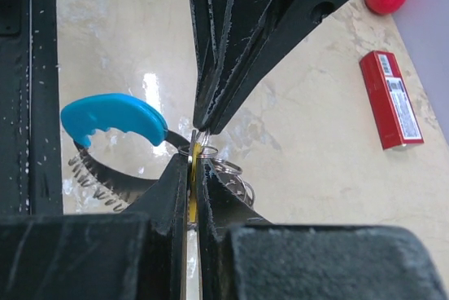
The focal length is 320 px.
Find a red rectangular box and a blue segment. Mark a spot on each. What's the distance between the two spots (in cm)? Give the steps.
Red rectangular box: at (397, 125), depth ≈ 55.3 cm
Blue segment: at (122, 112), depth ≈ 16.3 cm
Difference in the image plane ≈ 39.0 cm
Depth difference = 55.3 − 16.3 = 39.0 cm
Total distance = √(difference in the image plane² + depth difference²) = √(39.0² + 39.0²) = 55.2 cm
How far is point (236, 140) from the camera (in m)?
0.515
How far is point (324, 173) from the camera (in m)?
0.532
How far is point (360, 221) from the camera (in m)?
0.516
